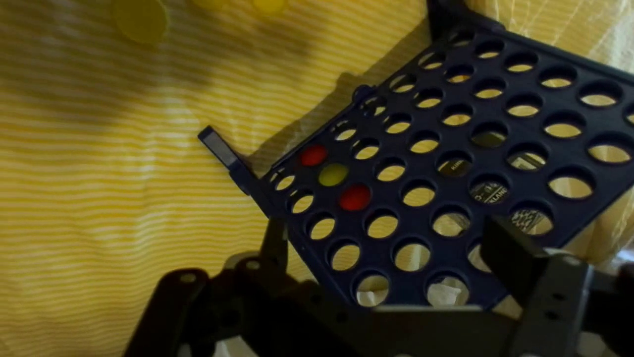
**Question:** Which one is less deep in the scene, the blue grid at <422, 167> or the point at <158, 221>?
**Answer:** The blue grid at <422, 167>

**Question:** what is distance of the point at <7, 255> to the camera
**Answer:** 27.9 cm

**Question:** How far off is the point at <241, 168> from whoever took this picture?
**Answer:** 33.1 cm

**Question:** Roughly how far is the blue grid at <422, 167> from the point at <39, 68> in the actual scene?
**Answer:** 26.3 cm

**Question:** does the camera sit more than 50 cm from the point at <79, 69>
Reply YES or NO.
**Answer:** NO

